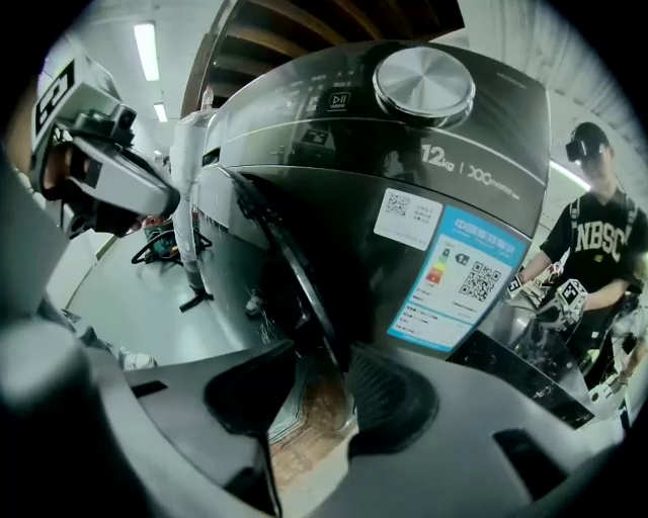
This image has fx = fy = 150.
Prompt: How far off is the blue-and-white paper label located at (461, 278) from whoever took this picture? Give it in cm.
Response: 8.1 cm

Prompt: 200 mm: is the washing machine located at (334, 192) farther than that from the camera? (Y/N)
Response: N

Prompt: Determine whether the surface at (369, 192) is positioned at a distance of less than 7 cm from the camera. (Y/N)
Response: N

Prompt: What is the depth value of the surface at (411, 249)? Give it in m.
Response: 0.093 m

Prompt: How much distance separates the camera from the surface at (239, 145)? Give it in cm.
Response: 15.8 cm

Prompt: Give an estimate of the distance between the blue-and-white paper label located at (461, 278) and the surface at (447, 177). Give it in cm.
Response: 6.5 cm

